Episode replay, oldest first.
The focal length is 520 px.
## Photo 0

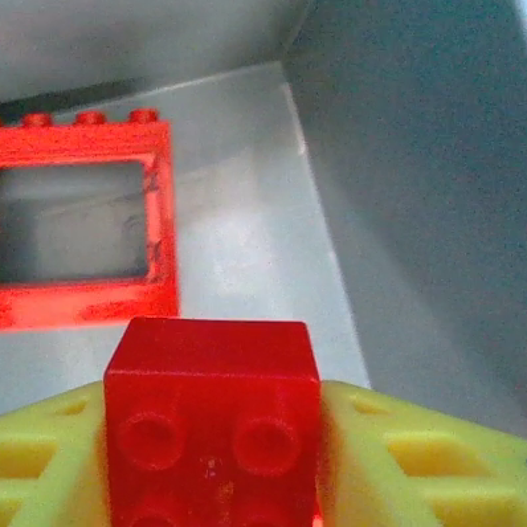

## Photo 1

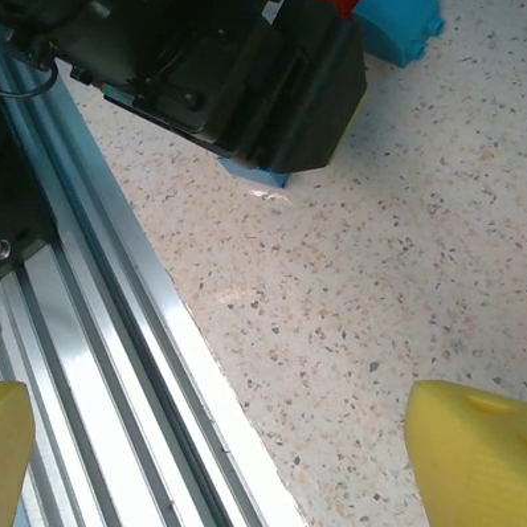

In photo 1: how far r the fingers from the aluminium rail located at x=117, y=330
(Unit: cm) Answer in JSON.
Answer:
{"value_cm": 20.0}
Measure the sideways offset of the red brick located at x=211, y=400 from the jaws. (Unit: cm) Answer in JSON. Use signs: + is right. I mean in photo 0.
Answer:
{"right_cm": -0.1}
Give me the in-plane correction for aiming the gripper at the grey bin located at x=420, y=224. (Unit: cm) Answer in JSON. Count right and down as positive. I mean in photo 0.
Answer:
{"right_cm": 4.7, "down_cm": -1.7}
